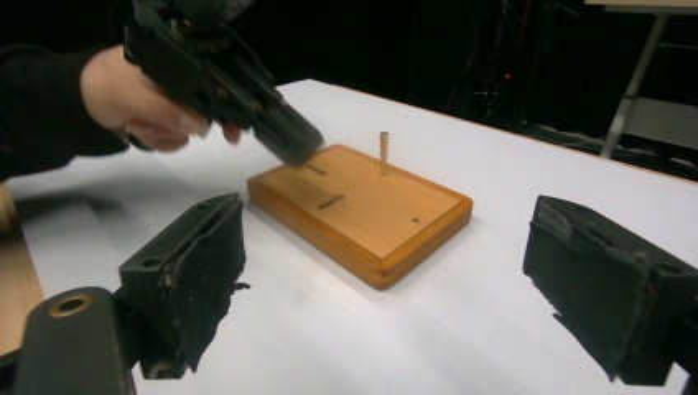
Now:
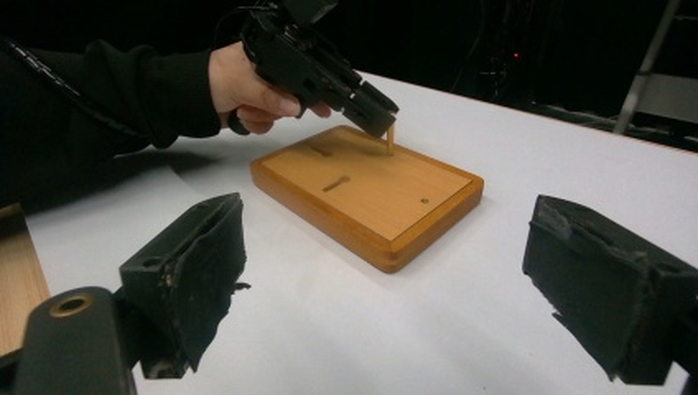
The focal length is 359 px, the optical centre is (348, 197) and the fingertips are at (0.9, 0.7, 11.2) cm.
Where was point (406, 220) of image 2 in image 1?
[397, 239]
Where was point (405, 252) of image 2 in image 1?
[397, 270]
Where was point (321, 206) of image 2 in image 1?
[316, 224]
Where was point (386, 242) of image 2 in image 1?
[377, 260]
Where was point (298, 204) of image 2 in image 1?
[294, 222]
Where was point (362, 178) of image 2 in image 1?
[356, 197]
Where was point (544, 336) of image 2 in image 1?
[532, 349]
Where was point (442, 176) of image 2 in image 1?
[432, 196]
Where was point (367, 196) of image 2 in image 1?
[360, 215]
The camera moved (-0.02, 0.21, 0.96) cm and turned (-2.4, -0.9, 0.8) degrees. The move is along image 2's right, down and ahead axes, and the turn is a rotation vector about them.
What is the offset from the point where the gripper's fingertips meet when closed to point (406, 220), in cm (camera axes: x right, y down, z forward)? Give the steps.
In image 1: (397, 239)
Lens distortion: small
Corrected for the turn = (397, 239) rotated by (2.4, 0.9, -0.8) degrees = (403, 223)
Disparity in x = 403 - 406 = -3 px, too small to triangulate
Depth ~ 24.9 cm
Right of the camera = (x - centre x) * depth / focal length = (406 - 348) * 24.9 / 359 = 4.0 cm
Down from the camera = (y - centre y) * depth / focal length = (220 - 197) * 24.9 / 359 = 1.6 cm
From the fingertips = (right, down, depth) - fingertips = (4.0, 1.6, 24.9) - (0.9, 0.7, 11.2) = (3.1, 0.9, 13.7) cm
Between the fingers? no
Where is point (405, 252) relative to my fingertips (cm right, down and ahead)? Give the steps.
In image 1: (397, 270)
Lens distortion: small
Corrected for the turn = (397, 270) rotated by (2.4, 0.9, -0.8) degrees = (403, 254)
Disparity in x = 403 - 405 = -2 px, too small to triangulate
Depth ~ 23.5 cm
Right of the camera = (x - centre x) * depth / focal length = (405 - 348) * 23.5 / 359 = 3.7 cm
Down from the camera = (y - centre y) * depth / focal length = (252 - 197) * 23.5 / 359 = 3.6 cm
From the fingertips = (right, down, depth) - fingertips = (3.7, 3.6, 23.5) - (0.9, 0.7, 11.2) = (2.8, 2.9, 12.3) cm
Between the fingers? no
